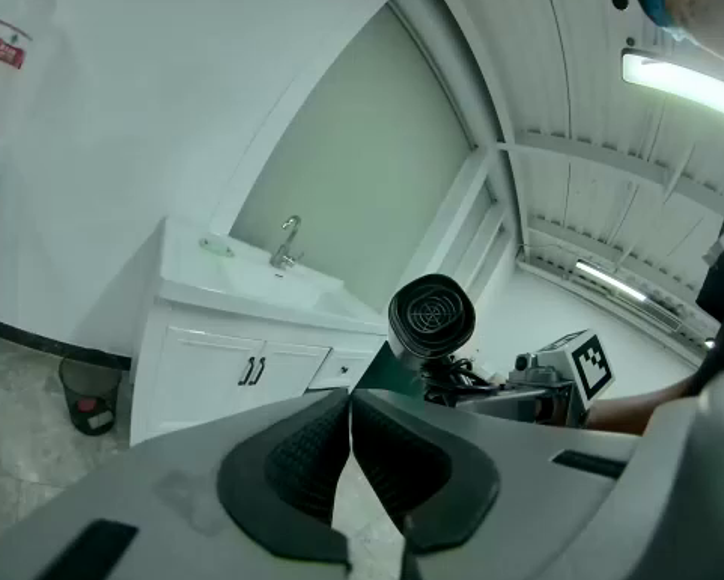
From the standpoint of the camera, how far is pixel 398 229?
1.786 meters

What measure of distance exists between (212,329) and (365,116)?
1337 millimetres

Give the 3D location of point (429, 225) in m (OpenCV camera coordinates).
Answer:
(0.643, -0.605, 2.060)

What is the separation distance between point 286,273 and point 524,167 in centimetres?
283.3

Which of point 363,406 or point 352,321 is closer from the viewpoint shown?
point 363,406

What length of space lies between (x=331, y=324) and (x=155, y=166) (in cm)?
86.1

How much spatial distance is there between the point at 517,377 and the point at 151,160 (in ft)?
3.627

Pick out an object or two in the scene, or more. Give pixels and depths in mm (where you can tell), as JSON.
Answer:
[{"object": "white sink counter", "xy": [235, 291]}, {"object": "round black barrel", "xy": [431, 317], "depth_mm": 177}]

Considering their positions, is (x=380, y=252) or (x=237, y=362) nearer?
(x=237, y=362)

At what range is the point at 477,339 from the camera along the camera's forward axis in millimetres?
3875

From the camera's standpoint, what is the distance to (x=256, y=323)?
0.594m

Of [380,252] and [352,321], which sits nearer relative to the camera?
[352,321]

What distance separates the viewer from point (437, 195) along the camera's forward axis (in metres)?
1.937

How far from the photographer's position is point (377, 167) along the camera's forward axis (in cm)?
136.1

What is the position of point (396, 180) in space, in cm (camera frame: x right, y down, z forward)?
(25.7, -78.5, 152.2)

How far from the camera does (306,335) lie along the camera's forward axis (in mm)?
748

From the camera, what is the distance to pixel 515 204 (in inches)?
114.00

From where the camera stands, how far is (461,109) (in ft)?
5.230
